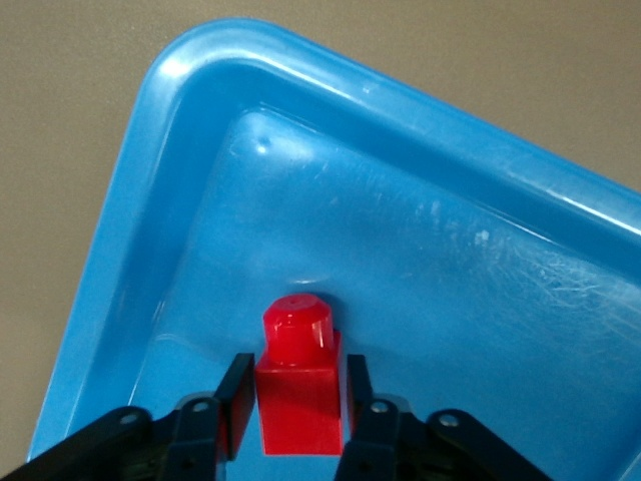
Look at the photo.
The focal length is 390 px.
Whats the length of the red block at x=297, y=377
2.4 inches
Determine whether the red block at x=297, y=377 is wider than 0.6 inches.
Yes
